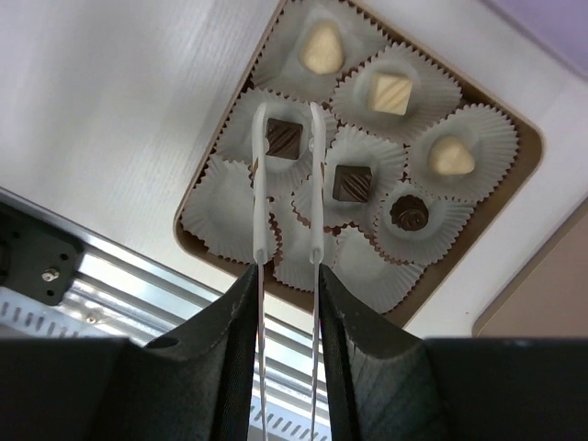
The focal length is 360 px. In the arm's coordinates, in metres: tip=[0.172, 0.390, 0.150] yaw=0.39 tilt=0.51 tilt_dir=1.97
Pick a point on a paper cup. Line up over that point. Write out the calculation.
Paper cup: at (217, 215)
Where the gripper would land: (289, 194)
Error right in the image ≈ -0.057 m
Error up in the image ≈ -0.022 m
Image right, in the arm's axes = (cos(yaw), sin(yaw)) = (cos(0.39), sin(0.39)) = (0.925, 0.380)
Image up, in the arm's axes = (-sin(yaw), cos(yaw)) = (-0.380, 0.925)
Move = error right × image right + error up × image up = -0.057 × (0.925, 0.380) + (-0.022) × (-0.380, 0.925) = (-0.044, -0.042) m
Goal = tip + move = (0.172, 0.390) + (-0.044, -0.042) = (0.128, 0.348) m
Length of the move = √((-0.044)² + (-0.042)²) = 0.061 m
Already lined up (within 0.02 m)? 0.061 ≥ 0.02, so no
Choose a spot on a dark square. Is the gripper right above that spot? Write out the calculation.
Dark square: at (282, 133)
Where the gripper would land: (289, 194)
Error right in the image ≈ -0.005 m
Error up in the image ≈ 0.041 m
Image right, in the arm's axes = (cos(yaw), sin(yaw)) = (cos(0.39), sin(0.39)) = (0.925, 0.380)
Image up, in the arm's axes = (-sin(yaw), cos(yaw)) = (-0.380, 0.925)
Move = error right × image right + error up × image up = -0.005 × (0.925, 0.380) + 0.041 × (-0.380, 0.925) = (-0.020, 0.036) m
Goal = tip + move = (0.172, 0.390) + (-0.020, 0.036) = (0.152, 0.426) m
Length of the move = √((-0.020)² + 0.036²) = 0.041 m
Lined up (within 0.02 m)? 0.041 ≥ 0.02, so no
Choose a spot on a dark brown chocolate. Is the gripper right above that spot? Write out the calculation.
Dark brown chocolate: at (409, 211)
Where the gripper would land: (289, 194)
Error right in the image ≈ 0.091 m
Error up in the image ≈ -0.018 m
Image right, in the arm's axes = (cos(yaw), sin(yaw)) = (cos(0.39), sin(0.39)) = (0.925, 0.380)
Image up, in the arm's axes = (-sin(yaw), cos(yaw)) = (-0.380, 0.925)
Move = error right × image right + error up × image up = 0.091 × (0.925, 0.380) + (-0.018) × (-0.380, 0.925) = (0.091, 0.018) m
Goal = tip + move = (0.172, 0.390) + (0.091, 0.018) = (0.263, 0.408) m
Length of the move = √(0.091² + 0.018²) = 0.093 m
Lined up (within 0.02 m)? 0.093 ≥ 0.02, so no
